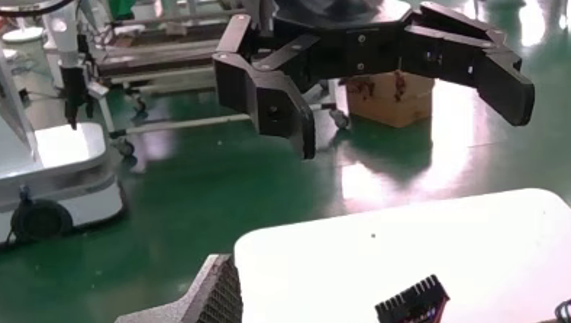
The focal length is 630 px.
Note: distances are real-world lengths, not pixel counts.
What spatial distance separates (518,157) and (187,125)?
1.541 m

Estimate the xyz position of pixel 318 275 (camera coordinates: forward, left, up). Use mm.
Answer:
(911, -48, -166)

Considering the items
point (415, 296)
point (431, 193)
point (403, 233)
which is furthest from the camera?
point (431, 193)

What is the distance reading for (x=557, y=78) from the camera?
135.27 inches

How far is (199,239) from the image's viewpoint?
233.4cm

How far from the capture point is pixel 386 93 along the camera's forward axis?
3.133 metres

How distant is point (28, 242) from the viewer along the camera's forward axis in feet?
7.899

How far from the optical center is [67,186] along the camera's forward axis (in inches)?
91.52

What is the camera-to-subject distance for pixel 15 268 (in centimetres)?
227.1

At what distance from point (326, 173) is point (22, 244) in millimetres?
1185

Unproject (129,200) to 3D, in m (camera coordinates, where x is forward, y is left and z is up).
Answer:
(2.641, 0.601, -0.163)

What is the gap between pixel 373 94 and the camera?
3229 millimetres

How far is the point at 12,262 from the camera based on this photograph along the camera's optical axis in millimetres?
2309

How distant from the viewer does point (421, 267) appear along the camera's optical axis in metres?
0.905

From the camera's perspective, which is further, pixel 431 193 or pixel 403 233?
pixel 431 193

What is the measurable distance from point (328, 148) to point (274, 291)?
2112 mm

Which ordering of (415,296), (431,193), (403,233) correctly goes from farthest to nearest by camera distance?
(431,193) → (403,233) → (415,296)

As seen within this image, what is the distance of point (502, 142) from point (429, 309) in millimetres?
2636

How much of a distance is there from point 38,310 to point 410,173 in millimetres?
1503

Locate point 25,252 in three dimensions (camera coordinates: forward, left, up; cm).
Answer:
(235.5, 88.9, -32.6)

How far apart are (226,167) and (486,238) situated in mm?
1991

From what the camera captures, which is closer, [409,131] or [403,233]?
[403,233]
